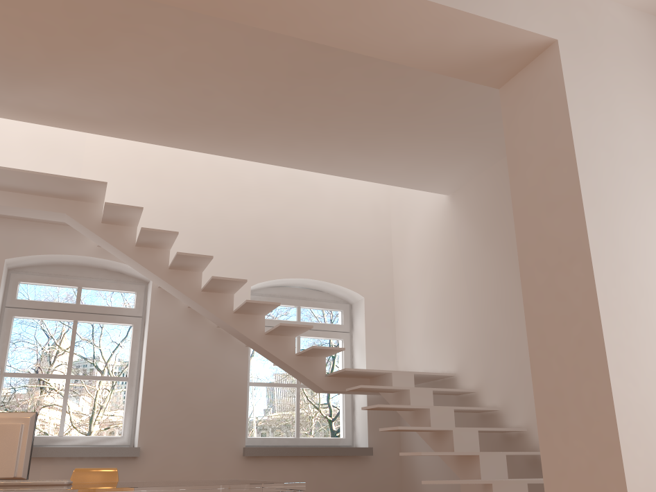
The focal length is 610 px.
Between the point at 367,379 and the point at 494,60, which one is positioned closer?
the point at 494,60

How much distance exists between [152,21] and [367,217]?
3.94 m

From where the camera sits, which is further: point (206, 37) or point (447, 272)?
point (447, 272)

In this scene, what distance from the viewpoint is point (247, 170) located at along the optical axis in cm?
678

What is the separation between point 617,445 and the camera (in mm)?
2608

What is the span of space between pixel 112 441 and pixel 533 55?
4867 millimetres

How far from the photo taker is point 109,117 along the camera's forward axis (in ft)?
15.5

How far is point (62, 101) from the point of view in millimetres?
4515

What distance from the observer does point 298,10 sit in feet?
9.96

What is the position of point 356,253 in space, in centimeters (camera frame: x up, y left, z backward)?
(-8, -33, -699)

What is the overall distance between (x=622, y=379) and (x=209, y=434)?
407 centimetres

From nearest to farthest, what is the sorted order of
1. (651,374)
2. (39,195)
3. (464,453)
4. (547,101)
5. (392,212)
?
(651,374), (547,101), (464,453), (39,195), (392,212)

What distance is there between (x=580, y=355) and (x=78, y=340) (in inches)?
250

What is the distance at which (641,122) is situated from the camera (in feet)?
10.9

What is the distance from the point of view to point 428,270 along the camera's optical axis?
6380 millimetres

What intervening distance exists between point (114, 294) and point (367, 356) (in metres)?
3.44

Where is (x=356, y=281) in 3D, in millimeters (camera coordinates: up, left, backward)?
(-399, -314, -6872)

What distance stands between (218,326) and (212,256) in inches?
32.8

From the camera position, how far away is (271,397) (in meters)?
8.24

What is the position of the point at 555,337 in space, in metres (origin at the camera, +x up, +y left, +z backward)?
(-0.45, -1.12, -3.02)

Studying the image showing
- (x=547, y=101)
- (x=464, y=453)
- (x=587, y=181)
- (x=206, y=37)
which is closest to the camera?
(x=587, y=181)

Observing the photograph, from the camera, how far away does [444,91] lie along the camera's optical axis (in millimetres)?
4434

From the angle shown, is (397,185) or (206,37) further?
(397,185)
